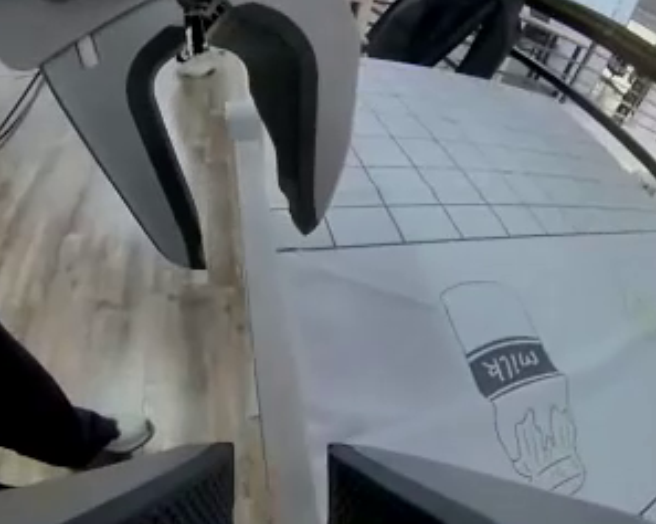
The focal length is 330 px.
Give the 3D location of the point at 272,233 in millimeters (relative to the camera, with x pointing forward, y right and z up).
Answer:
(283, -47, 25)

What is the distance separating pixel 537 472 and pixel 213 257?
113.1 cm

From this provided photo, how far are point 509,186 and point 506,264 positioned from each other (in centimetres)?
15.0

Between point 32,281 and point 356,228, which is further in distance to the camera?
point 32,281

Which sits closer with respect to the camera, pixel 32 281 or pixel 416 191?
pixel 416 191

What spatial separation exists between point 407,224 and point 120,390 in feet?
3.040

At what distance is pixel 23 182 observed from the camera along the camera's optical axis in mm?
1178

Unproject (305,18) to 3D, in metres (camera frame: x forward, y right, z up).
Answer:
(0.099, -0.005, 0.082)

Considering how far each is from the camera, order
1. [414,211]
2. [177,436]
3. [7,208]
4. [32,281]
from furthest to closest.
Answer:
1. [7,208]
2. [32,281]
3. [177,436]
4. [414,211]

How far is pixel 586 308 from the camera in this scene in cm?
30.7

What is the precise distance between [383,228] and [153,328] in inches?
35.88

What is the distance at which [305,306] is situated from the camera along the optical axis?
24.6cm

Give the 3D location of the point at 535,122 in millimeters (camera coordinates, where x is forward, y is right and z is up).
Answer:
(607, 422, 279)

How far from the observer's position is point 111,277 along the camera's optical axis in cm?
101.6

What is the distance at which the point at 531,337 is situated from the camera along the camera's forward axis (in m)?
0.271

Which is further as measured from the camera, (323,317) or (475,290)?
(475,290)

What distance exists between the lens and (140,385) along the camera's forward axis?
2.750 feet

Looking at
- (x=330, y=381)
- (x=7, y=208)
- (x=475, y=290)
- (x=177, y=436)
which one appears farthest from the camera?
(x=7, y=208)

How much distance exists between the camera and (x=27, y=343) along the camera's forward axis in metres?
0.796

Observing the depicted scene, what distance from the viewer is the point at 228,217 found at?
4.241ft

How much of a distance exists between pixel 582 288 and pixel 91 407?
1107 mm

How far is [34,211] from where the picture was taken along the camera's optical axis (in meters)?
1.098

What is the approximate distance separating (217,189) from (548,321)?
1.343 metres
